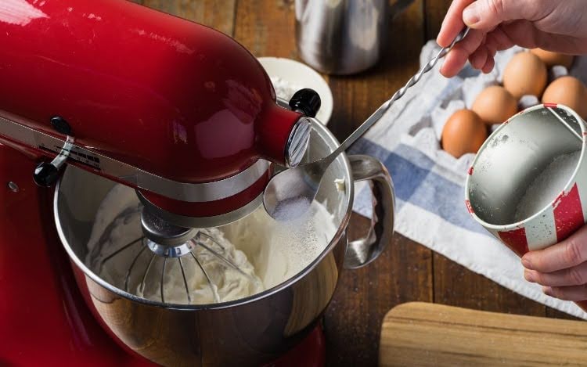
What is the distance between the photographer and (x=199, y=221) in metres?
0.54

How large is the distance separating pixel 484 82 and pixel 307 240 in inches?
20.1

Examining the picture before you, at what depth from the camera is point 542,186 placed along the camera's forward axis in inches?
28.0

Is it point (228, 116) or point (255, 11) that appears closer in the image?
point (228, 116)

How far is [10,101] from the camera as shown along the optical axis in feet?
1.65

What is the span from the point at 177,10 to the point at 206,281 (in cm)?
66

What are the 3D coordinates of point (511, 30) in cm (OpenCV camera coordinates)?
(26, -18, 86)

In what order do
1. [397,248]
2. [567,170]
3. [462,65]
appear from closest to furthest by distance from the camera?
[567,170]
[462,65]
[397,248]

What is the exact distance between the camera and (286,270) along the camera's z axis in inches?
29.2

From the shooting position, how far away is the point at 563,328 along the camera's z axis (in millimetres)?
819

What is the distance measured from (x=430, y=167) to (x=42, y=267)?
0.58 m

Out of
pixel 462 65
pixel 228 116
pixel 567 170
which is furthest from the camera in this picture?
pixel 462 65

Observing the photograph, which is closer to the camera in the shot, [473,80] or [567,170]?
[567,170]

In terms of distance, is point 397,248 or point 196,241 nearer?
point 196,241

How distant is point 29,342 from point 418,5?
0.89 metres

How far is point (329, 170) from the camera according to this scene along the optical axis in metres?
0.70

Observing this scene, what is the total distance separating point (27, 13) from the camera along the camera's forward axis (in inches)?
19.1

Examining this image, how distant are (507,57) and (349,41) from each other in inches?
10.0

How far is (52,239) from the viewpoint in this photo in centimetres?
69

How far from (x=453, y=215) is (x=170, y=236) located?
19.5 inches

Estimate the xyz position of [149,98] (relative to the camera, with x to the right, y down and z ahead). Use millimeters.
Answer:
(-93, -55, 466)

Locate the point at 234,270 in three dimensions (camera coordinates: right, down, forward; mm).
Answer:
(-62, 92, 761)

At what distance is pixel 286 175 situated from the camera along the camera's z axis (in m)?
0.60
